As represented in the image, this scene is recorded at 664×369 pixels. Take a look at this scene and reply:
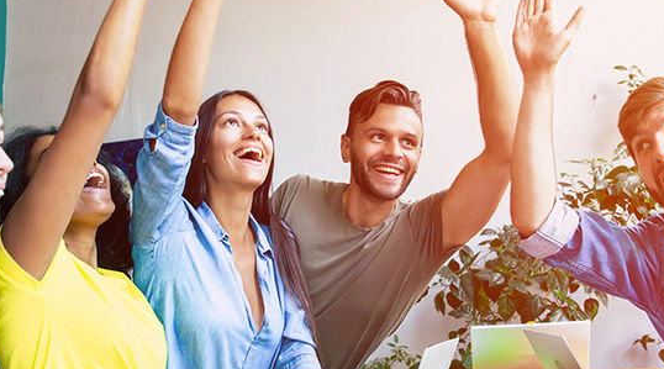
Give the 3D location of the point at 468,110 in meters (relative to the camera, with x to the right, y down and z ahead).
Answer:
(0.38, -0.21, 1.99)

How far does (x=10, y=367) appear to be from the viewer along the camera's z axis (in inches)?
48.3

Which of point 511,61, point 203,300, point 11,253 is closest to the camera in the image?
point 11,253

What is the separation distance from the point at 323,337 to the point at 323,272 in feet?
0.57

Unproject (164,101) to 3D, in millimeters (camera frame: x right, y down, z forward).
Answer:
(-343, -170, 1497)

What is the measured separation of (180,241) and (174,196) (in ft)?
0.40

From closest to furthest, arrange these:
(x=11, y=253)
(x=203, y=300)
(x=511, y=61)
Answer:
1. (x=11, y=253)
2. (x=203, y=300)
3. (x=511, y=61)

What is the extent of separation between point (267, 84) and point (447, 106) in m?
0.52

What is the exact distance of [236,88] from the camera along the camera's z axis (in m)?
2.08

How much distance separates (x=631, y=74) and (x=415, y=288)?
0.79 m

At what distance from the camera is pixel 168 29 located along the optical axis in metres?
2.06

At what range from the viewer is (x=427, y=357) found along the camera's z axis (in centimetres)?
153

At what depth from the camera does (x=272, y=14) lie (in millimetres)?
2095

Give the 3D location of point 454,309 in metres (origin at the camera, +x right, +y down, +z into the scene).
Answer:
(0.39, 0.39, 2.25)

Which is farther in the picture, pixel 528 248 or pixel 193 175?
pixel 193 175

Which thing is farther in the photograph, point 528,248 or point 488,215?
point 488,215

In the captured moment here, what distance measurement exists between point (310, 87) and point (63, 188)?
96 cm

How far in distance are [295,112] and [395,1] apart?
1.41 ft

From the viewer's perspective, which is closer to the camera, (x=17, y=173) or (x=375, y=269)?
(x=17, y=173)

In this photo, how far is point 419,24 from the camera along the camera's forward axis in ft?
6.74

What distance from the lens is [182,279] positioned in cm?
164

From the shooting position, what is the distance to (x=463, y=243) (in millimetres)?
1871

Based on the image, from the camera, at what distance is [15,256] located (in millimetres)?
1256
